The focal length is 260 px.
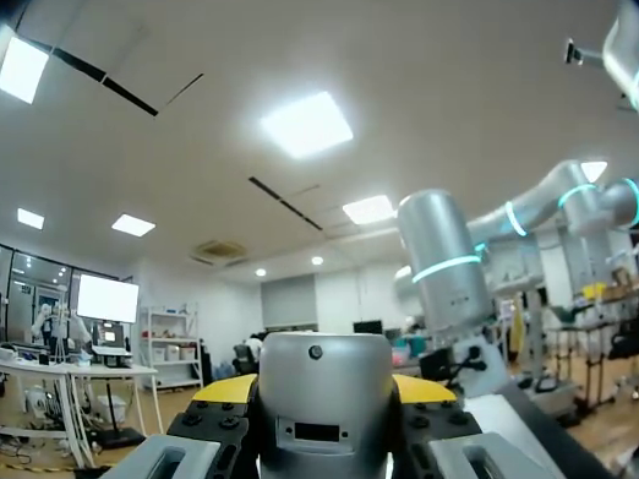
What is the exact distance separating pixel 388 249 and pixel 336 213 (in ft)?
5.527

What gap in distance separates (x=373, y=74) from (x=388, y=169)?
4.218 ft

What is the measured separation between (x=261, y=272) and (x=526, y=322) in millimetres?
4835

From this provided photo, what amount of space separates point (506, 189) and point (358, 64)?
2841 mm

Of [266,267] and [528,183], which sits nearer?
[528,183]

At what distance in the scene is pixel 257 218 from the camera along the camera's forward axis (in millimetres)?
3578

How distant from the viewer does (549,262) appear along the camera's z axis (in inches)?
145.30

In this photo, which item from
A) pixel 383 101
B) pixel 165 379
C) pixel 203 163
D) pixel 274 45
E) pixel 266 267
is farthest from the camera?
pixel 266 267

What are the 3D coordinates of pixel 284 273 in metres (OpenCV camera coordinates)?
(-0.754, 0.734, 5.535)

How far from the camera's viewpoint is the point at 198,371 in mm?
4154

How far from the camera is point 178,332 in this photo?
14.279ft

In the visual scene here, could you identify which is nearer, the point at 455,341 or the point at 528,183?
the point at 455,341

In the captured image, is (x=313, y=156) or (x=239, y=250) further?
(x=239, y=250)

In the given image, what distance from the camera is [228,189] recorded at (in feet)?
9.295

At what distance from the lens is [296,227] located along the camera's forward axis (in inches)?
156.35

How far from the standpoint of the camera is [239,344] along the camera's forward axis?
16.738 feet

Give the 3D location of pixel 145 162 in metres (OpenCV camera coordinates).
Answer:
(-1.730, -0.813, 2.084)

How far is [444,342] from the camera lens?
0.283m

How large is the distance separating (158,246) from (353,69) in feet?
13.605

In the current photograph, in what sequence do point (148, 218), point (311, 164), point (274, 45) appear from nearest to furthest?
point (274, 45) < point (311, 164) < point (148, 218)

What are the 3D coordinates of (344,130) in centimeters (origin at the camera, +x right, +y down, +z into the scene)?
(20.5, -93.5, 207.6)

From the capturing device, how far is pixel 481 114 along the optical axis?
185.0 centimetres

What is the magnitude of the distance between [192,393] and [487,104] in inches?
215.58
